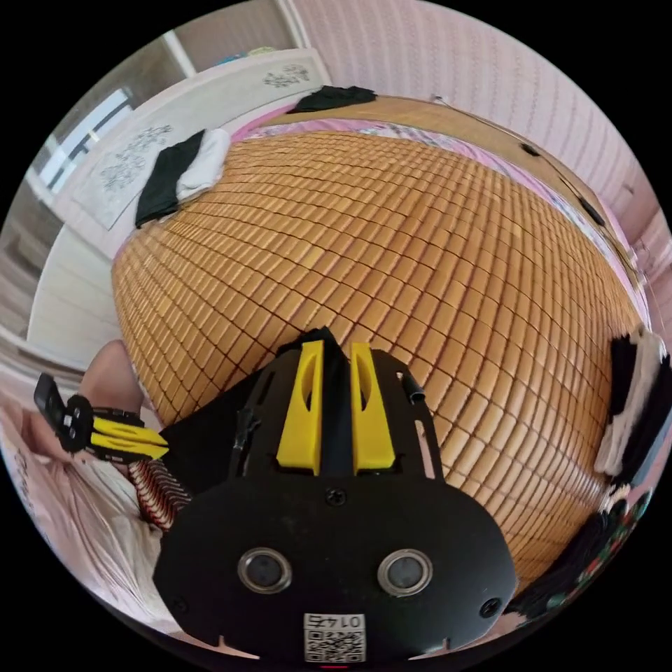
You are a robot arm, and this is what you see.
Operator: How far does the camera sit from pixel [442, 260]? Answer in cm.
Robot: 23.5 cm
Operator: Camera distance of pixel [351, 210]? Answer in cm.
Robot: 28.6 cm
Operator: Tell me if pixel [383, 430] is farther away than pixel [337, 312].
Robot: Nope
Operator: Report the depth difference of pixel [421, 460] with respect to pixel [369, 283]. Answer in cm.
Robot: -18.6 cm
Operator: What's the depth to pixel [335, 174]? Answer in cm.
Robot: 32.6 cm
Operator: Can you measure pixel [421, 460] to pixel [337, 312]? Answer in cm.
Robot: 19.8 cm
